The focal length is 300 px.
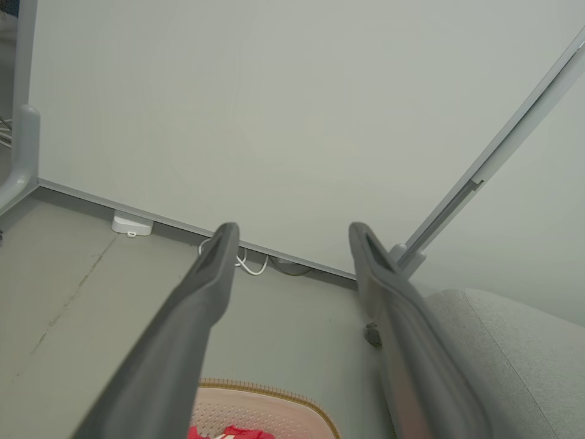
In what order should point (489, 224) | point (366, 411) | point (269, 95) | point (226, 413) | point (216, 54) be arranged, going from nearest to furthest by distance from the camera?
point (226, 413) < point (216, 54) < point (269, 95) < point (366, 411) < point (489, 224)

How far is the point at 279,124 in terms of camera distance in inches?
25.31

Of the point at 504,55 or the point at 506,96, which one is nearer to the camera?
the point at 504,55

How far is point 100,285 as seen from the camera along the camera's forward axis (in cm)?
63.6

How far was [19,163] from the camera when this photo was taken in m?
0.636

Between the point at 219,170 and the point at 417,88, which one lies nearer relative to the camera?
the point at 417,88

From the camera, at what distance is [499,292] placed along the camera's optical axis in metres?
1.022

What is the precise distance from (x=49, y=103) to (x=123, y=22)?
0.231m

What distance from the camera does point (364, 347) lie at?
819mm

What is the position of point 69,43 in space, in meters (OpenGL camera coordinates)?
(-0.409, 0.323, -0.533)

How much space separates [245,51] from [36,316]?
2.029 ft

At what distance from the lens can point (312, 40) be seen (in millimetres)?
552

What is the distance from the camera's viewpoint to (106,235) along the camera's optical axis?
73.8 centimetres

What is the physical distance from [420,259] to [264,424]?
638mm

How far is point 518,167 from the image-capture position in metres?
0.735

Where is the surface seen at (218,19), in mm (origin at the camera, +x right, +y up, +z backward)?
(-133, 363, -525)

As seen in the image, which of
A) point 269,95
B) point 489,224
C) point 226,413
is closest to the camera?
point 226,413

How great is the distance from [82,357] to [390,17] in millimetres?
828

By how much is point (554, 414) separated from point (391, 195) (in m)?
0.518

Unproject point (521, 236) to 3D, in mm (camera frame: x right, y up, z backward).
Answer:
(704, -52, -871)

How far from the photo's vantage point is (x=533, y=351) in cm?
47.6

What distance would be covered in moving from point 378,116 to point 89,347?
72.4 centimetres

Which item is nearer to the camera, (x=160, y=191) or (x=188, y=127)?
(x=188, y=127)
